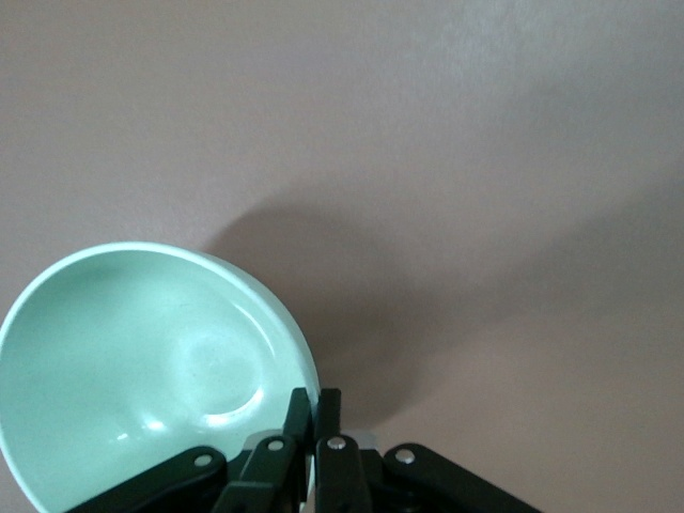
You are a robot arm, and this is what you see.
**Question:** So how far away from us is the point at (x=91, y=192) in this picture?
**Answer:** ~224mm.

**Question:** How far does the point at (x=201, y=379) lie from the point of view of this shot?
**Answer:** ~198mm.

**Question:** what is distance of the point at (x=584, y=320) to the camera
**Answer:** ~207mm.

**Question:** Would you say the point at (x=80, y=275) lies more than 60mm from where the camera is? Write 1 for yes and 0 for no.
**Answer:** 1

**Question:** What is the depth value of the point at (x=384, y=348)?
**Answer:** ~220mm.

